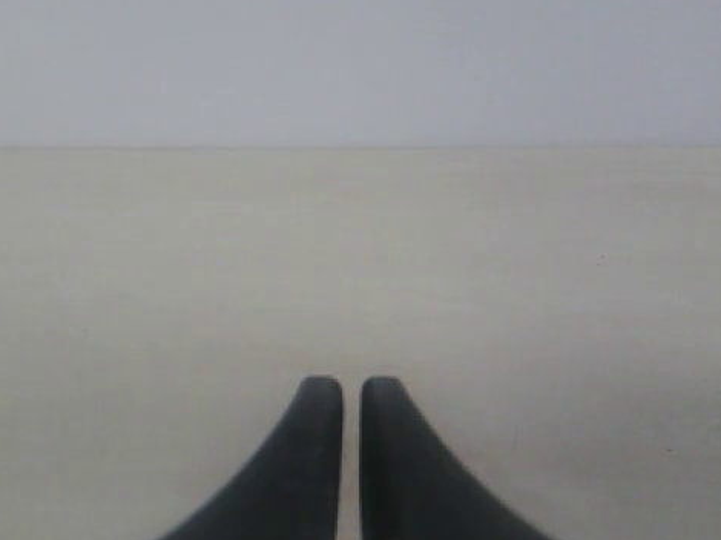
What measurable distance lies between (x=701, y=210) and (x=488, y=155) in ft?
0.59

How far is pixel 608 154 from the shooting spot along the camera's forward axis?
655 mm

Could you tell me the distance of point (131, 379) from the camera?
0.42 metres

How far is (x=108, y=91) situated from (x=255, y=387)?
0.37m

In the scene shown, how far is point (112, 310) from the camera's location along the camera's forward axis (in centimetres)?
47.5

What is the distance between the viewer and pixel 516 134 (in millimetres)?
666

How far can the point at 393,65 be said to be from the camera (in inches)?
25.02

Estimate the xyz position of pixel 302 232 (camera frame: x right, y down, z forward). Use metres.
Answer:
(-0.042, -0.028, 0.552)

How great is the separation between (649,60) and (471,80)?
0.14 metres

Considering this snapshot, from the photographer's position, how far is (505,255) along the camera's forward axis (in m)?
0.52

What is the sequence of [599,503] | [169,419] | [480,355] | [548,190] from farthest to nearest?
[548,190], [480,355], [169,419], [599,503]

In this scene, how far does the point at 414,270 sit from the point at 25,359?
0.799ft

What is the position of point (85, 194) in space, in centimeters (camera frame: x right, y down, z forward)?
(-22.4, -6.2, 61.5)

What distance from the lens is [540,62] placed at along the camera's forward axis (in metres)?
0.63

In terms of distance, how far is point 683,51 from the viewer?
61.9 cm

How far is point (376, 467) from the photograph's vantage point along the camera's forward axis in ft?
0.29

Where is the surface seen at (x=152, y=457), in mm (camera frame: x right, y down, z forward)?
(-101, 91, 370)

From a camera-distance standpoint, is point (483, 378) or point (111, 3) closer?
point (483, 378)

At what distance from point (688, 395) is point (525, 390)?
3.26 inches

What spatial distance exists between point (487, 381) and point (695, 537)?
0.409 ft

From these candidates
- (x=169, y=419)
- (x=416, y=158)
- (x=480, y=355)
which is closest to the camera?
(x=169, y=419)

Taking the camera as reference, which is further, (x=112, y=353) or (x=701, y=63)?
(x=701, y=63)

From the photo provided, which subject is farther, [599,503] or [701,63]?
[701,63]
